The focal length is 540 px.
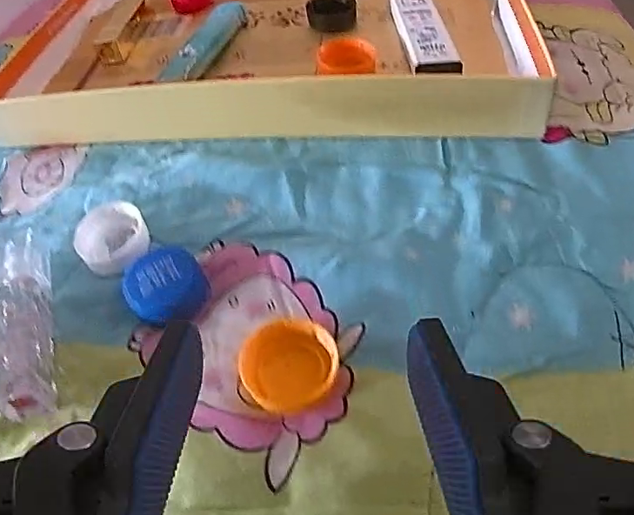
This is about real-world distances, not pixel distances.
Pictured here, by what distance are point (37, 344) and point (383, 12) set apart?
0.872 ft

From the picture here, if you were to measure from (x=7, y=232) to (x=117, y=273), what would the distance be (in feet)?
0.25

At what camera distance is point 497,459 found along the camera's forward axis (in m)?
0.08

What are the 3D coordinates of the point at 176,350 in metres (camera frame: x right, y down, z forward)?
(-0.029, 0.020, 0.109)

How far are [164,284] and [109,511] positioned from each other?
12.2cm

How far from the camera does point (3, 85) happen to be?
26.7cm

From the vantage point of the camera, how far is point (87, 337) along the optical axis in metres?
0.19

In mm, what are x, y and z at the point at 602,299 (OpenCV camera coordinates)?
(102, 18, 173)

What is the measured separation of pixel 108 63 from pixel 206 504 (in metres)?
0.27

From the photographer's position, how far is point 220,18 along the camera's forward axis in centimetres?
29.7

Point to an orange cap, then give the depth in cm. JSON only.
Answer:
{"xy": [288, 365], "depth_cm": 16.8}

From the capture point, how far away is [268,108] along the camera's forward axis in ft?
0.75

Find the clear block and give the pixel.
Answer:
(19, 327)

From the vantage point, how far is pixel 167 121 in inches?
9.44

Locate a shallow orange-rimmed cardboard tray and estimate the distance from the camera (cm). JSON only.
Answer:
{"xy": [262, 113], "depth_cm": 23.2}

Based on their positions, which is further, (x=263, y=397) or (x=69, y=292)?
(x=69, y=292)

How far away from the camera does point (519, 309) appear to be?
17.6cm

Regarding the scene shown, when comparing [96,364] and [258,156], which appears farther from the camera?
[258,156]

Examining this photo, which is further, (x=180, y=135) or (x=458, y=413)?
(x=180, y=135)

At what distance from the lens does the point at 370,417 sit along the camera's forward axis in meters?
0.16
